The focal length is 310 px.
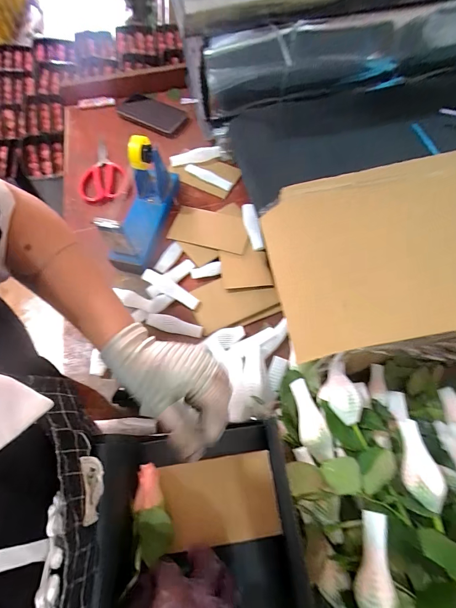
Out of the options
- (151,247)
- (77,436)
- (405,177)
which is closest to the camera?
(77,436)

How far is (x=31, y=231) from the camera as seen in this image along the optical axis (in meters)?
0.298

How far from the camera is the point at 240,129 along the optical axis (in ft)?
1.885

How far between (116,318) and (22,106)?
1097mm

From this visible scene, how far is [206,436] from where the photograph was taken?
0.295 meters

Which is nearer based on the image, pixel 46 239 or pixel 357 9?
pixel 46 239

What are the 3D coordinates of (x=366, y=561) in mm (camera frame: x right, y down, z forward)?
(122, 226, 274)

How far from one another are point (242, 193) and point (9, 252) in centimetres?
41.6

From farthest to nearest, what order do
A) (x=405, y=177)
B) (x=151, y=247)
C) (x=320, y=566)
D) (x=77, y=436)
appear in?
(x=151, y=247) → (x=405, y=177) → (x=320, y=566) → (x=77, y=436)

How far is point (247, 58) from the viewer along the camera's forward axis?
0.490m

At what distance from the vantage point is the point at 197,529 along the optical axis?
31.1 centimetres

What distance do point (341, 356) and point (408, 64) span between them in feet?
1.792

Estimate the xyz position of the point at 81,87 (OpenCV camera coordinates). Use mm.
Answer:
(-349, -518, 747)

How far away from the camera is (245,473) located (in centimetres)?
32.8

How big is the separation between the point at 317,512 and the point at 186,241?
427mm

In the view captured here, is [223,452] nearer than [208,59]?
Yes

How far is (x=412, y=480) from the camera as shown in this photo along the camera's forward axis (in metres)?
0.297

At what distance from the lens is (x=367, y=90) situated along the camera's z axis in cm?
57.7

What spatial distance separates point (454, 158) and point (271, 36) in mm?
326

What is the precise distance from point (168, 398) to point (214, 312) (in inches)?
8.89

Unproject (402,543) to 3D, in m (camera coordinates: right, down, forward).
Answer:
(0.166, 0.228, 0.297)

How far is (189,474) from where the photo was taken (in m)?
0.330

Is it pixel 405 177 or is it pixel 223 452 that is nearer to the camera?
pixel 223 452
